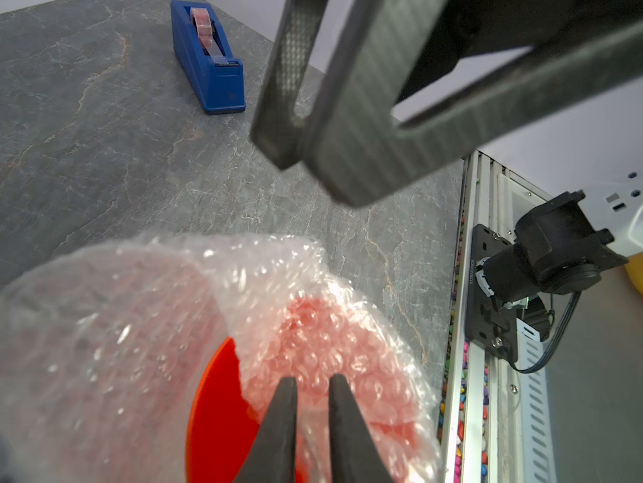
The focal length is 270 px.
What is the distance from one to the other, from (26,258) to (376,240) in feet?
1.210

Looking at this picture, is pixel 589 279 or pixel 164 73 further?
pixel 164 73

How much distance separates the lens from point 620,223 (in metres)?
0.255

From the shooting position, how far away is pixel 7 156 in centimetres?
25.6

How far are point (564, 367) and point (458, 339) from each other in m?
0.170

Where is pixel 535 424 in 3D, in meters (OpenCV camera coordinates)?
(0.244, 0.196, 0.328)

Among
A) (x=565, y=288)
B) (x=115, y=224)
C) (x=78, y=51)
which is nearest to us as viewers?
(x=115, y=224)

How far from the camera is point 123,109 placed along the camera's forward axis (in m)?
0.332

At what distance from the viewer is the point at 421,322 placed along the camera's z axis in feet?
1.114

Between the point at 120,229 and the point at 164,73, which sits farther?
the point at 164,73

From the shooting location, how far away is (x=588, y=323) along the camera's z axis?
44.6 cm

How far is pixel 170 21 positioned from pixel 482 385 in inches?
27.74

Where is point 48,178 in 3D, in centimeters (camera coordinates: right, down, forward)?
(-28.2, -6.0, 26.0)

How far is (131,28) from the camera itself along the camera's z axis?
0.412 m

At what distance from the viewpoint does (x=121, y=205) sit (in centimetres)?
27.4

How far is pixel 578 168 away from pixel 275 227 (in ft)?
2.060

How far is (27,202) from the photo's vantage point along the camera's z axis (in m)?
0.242

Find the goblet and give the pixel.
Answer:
(214, 401)
